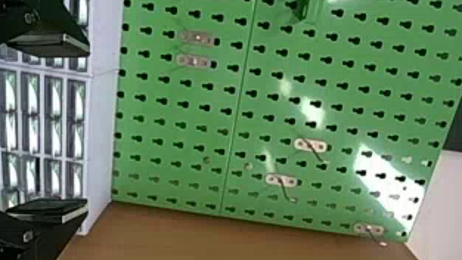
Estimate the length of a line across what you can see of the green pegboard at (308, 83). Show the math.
Actual size ≈ 85.1 cm
Edges: (124, 70), (461, 95)
Size in pixels = √((461 - 124)² + (95 - 70)²) = 338 px
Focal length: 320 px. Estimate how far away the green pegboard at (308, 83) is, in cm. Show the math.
Distance from the camera = focal length · actual size / size in pixels = 320 · 85.1 / 338 = 80.6 cm
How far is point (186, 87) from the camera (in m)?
0.809
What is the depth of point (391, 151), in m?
0.845
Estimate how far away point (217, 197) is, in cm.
89.8
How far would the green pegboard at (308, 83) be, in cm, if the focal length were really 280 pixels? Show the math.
Distance from the camera = focal length · actual size / size in pixels = 280 · 85.1 / 338 = 70.5 cm
